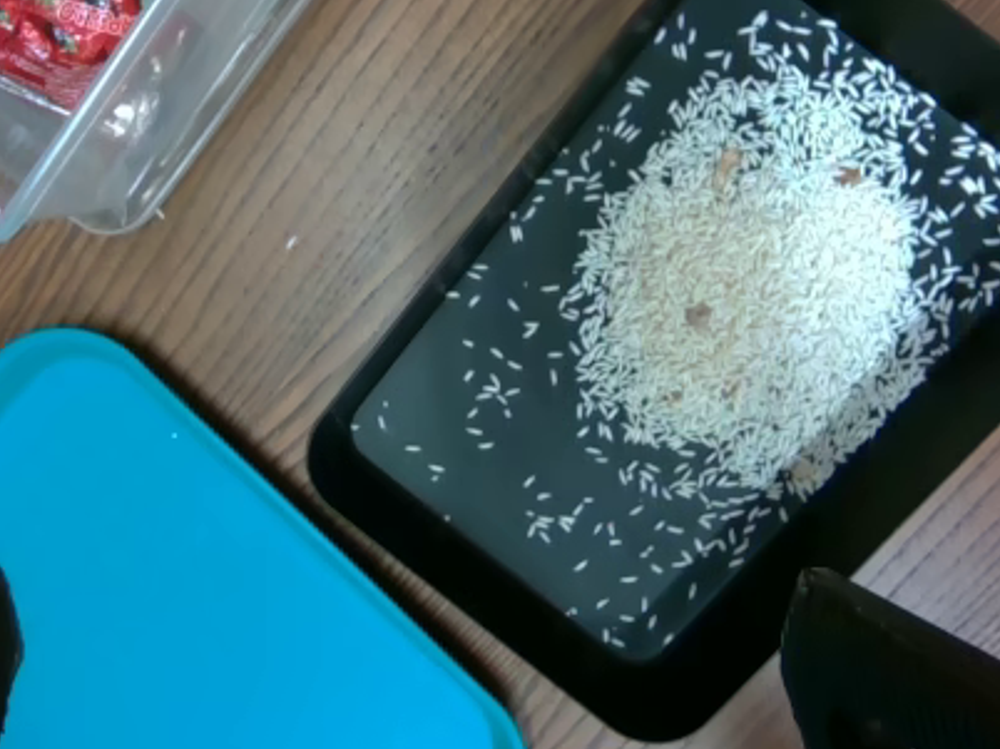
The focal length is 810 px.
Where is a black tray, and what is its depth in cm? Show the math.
Location: (655, 690)
Endpoints: (505, 638), (978, 33)
Apparent size = sqrt((978 - 505)**2 + (638 - 33)**2) = 768 px
Actual size ~ 28.6 cm
Distance = focal length * actual size / apparent size = 810 * 28.6 / 768 = 30.2 cm
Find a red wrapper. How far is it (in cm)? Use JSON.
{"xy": [41, 23], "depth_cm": 32.0}
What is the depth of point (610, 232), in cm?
32.5
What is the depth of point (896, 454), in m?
0.315
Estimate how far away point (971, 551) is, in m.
0.325
